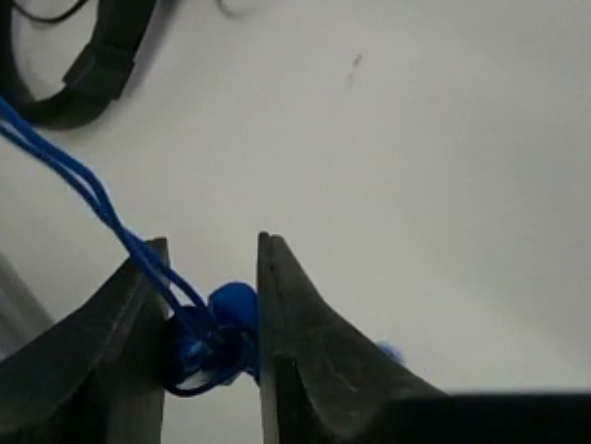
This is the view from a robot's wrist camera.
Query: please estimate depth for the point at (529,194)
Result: 10.2 inches
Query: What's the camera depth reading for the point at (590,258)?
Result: 9.6 inches
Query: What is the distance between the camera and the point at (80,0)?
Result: 17.2 inches
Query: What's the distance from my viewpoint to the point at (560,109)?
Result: 10.1 inches
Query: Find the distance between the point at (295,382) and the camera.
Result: 3.2 inches
